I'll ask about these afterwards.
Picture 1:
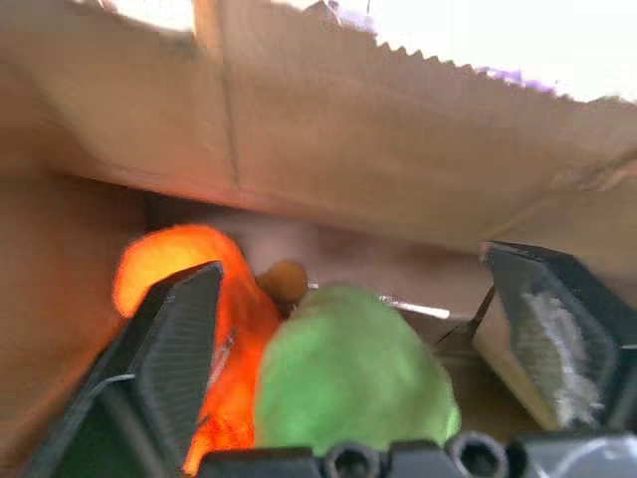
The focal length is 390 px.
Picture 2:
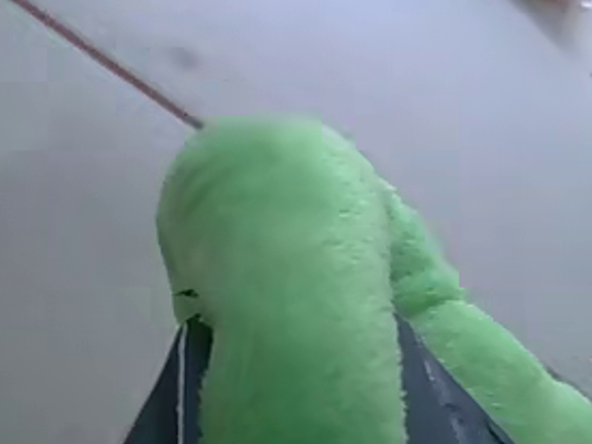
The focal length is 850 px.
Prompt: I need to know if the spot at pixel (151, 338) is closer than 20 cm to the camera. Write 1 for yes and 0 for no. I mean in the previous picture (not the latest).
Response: 1

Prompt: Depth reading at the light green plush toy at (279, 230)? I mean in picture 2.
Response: 7.8 cm.

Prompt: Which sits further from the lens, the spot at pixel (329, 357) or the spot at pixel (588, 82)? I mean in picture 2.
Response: The spot at pixel (588, 82).

